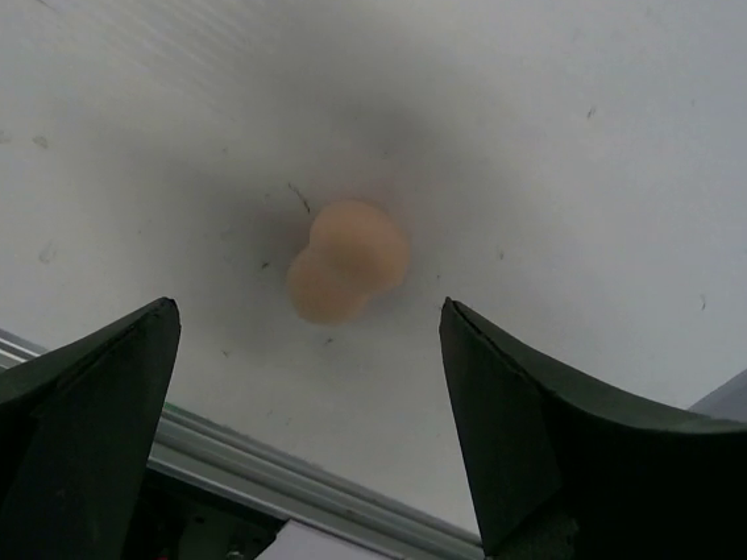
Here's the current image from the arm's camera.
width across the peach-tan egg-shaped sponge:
0.035 m
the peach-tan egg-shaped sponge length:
0.053 m
